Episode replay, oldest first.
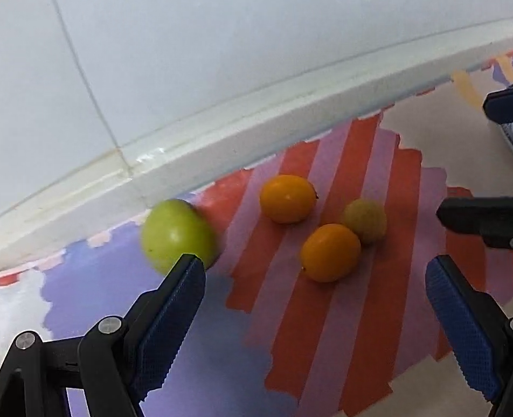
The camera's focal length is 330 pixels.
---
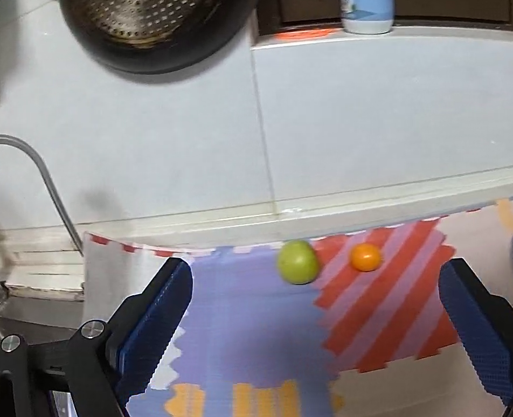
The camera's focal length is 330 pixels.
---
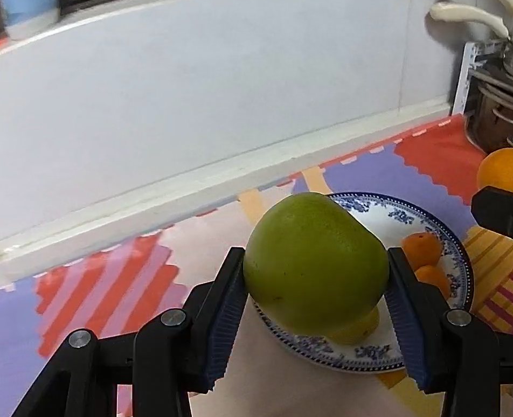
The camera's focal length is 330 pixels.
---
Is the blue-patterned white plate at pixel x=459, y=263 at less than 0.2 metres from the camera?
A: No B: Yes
A

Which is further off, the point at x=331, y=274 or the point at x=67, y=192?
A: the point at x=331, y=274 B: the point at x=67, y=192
B

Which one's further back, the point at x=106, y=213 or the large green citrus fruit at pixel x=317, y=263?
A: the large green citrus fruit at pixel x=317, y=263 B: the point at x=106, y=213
B

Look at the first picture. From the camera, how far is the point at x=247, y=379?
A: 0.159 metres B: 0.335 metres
A

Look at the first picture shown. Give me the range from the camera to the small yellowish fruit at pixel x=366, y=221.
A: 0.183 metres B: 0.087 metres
A

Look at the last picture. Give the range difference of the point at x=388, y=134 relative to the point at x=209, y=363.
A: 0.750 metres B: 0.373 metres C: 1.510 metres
B

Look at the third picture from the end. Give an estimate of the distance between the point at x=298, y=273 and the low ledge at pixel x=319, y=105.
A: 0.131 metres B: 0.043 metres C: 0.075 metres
A

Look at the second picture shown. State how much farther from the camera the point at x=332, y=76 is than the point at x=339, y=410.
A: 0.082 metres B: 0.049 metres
A

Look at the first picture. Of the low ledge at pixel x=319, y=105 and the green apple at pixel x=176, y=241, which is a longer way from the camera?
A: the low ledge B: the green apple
A

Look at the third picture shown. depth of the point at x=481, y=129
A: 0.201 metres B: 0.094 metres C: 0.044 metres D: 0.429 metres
D

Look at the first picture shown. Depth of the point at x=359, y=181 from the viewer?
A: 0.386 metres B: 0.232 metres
B

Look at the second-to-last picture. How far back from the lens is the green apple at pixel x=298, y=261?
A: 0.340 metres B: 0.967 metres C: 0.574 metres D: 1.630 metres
A

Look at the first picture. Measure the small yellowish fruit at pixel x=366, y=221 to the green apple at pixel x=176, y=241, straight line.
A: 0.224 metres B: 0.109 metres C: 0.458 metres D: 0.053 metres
B

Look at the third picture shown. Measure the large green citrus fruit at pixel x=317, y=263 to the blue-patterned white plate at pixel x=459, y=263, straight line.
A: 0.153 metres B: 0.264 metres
B

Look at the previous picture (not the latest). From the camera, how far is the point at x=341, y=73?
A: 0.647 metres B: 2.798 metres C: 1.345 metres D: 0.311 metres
D

